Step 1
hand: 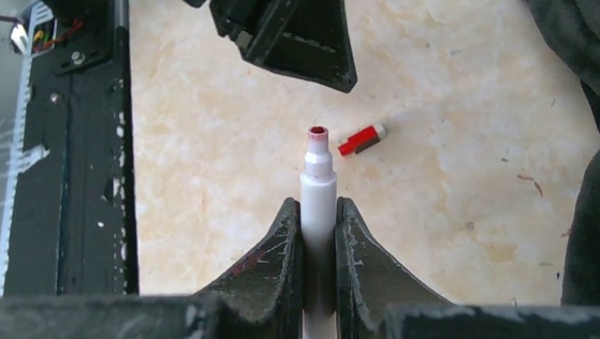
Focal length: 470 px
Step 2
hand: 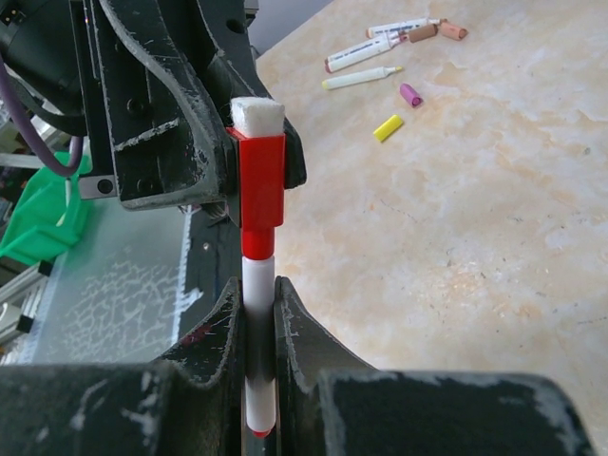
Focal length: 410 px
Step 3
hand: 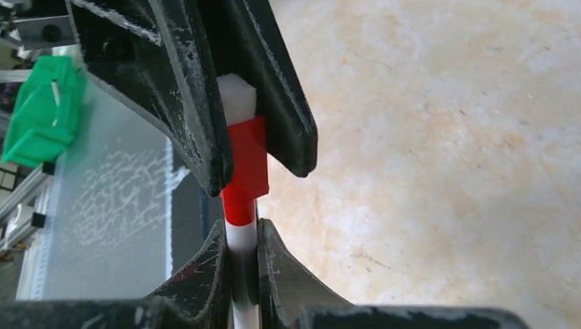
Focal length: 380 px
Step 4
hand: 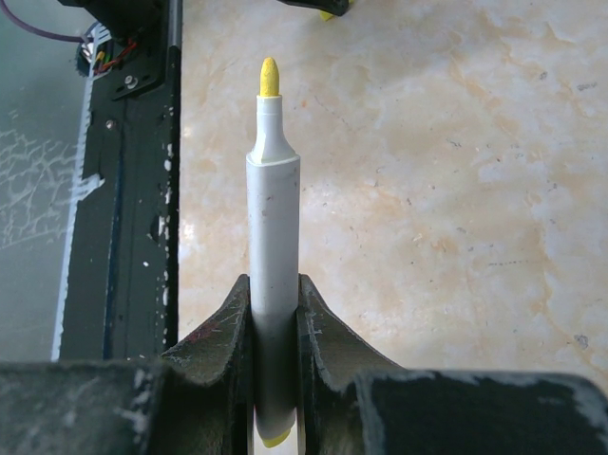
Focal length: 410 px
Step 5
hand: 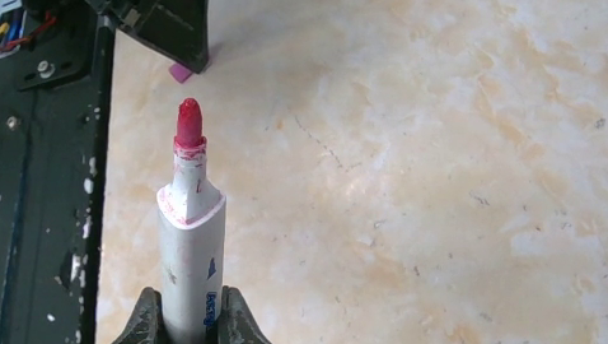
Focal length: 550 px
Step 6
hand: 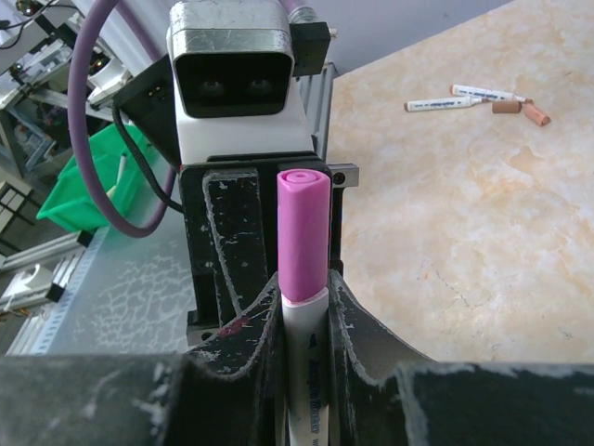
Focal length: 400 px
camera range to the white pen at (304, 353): 0.11 m
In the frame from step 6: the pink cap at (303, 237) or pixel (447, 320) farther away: pixel (447, 320)
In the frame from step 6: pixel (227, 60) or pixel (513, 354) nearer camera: pixel (227, 60)
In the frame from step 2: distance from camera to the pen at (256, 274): 0.11 m
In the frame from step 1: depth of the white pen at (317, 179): 0.11 m
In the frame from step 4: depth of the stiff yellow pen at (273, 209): 0.09 m
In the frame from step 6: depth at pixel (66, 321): 0.67 m
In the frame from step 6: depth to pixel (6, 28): 0.69 m
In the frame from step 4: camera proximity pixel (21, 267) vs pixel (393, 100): pixel (393, 100)
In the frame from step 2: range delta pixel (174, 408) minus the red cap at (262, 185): -0.06 m
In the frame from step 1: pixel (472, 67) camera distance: 0.38 m
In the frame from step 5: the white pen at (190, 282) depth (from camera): 0.10 m
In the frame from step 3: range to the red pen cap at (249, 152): 0.09 m
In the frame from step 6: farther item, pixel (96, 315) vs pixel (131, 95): pixel (96, 315)
